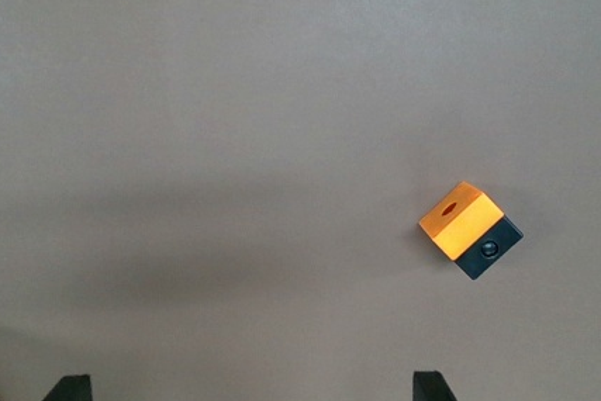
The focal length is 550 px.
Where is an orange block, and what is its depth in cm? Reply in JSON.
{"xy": [465, 214], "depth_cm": 55.4}
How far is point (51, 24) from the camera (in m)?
0.605
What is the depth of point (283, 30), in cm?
59.8
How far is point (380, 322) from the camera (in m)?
0.655
